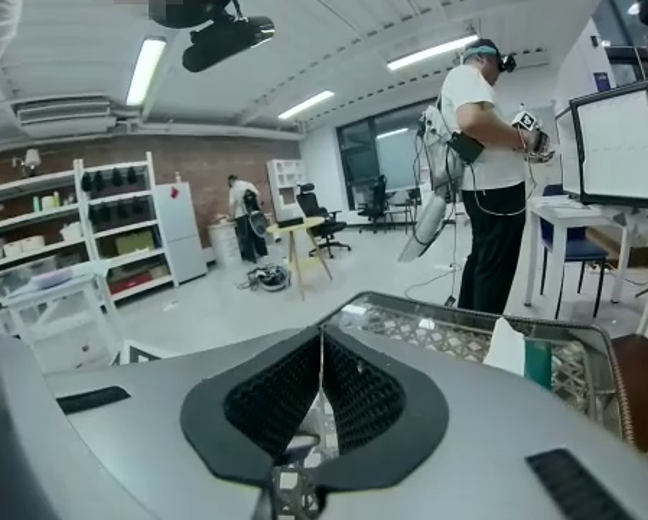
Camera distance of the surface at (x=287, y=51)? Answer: 1.96 m.
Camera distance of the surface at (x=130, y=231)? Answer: 2.48 m.
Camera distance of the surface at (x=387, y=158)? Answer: 4.41 m.
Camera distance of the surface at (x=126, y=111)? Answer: 2.01 m.
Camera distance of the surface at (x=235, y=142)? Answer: 3.88 m.
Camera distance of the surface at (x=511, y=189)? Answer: 0.70 m.
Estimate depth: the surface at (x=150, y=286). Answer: 2.70 m.
